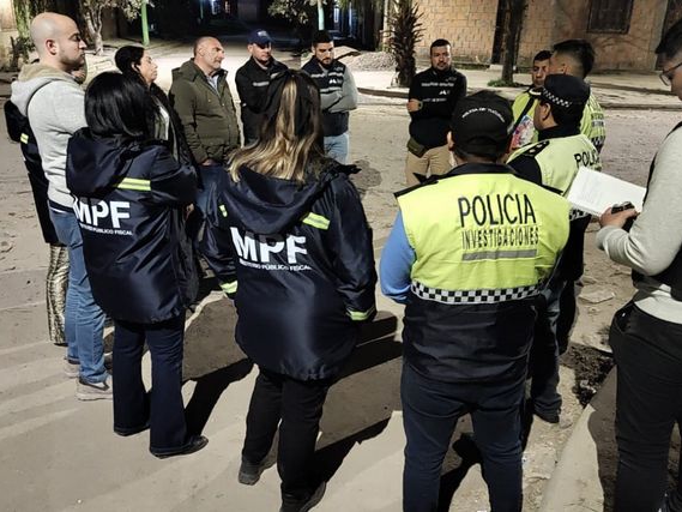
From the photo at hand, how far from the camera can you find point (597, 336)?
4.49 meters

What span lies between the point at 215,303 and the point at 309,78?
283 centimetres

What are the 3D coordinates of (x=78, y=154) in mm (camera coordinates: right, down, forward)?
(-1201, -466, 2740)

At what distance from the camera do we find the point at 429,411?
7.36ft

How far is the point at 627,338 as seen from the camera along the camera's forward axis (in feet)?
7.34

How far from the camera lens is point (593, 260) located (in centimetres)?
590

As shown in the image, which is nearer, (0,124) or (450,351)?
(450,351)

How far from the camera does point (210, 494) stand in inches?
115

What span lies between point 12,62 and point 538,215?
20.7m

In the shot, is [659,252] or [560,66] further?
[560,66]

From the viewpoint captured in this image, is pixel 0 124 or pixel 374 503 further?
pixel 0 124

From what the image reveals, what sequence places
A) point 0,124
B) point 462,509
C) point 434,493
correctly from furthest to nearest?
point 0,124 > point 462,509 > point 434,493

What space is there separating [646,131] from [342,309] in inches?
454

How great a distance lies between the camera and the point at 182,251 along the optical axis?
2.99 meters

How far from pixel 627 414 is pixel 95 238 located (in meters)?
2.43

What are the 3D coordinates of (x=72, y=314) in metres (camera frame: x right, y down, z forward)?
(-1.61, 0.35, 3.59)

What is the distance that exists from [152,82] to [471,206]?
10.8 ft

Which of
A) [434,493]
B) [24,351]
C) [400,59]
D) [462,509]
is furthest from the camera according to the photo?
[400,59]

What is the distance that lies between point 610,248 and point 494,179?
1.72 ft

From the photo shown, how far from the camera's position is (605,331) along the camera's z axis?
4549 mm

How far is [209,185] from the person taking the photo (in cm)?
475

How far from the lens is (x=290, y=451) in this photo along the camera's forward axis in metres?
2.63

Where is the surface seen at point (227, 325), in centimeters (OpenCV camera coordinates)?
(-87, 53, 457)
